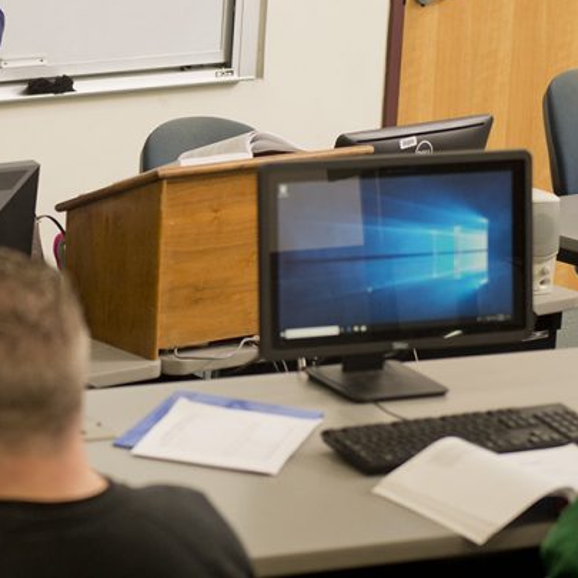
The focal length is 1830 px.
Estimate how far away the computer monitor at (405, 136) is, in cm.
387.1
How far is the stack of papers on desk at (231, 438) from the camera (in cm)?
292.0
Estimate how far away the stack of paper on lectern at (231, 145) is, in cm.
360.5
